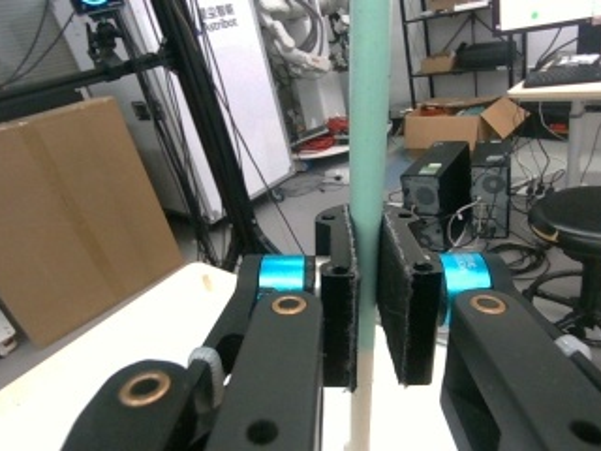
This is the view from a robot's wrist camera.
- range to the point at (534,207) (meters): 1.0
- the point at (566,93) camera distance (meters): 1.2
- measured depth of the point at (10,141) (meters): 1.6
